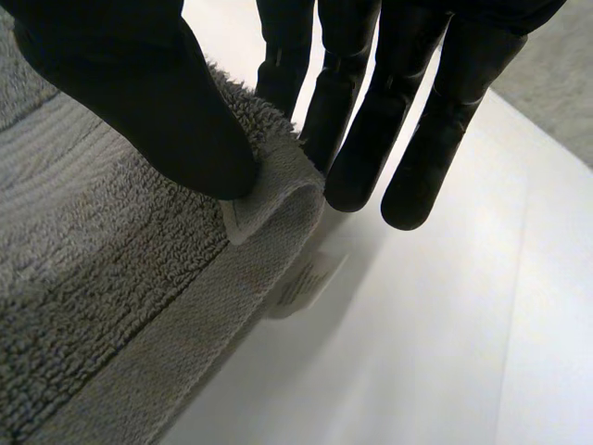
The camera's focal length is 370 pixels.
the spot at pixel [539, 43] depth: 18.7 inches
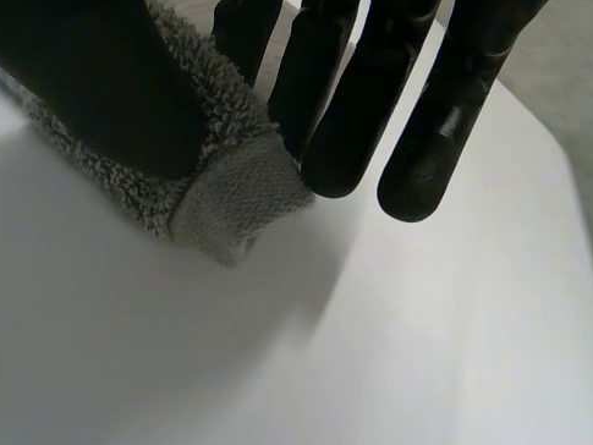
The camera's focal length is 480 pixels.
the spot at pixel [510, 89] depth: 24.9 inches
